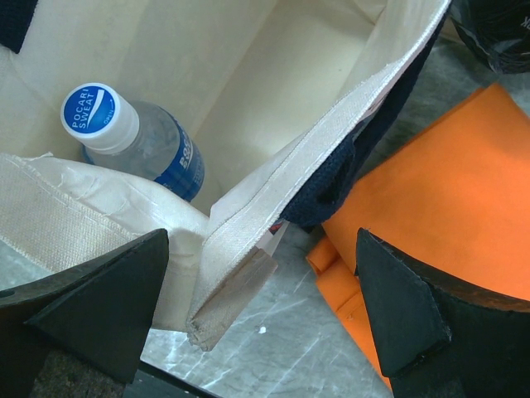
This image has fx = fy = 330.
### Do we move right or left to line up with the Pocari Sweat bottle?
left

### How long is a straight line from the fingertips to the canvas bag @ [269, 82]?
27.7 centimeters

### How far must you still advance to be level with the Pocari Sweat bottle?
5.0 centimeters

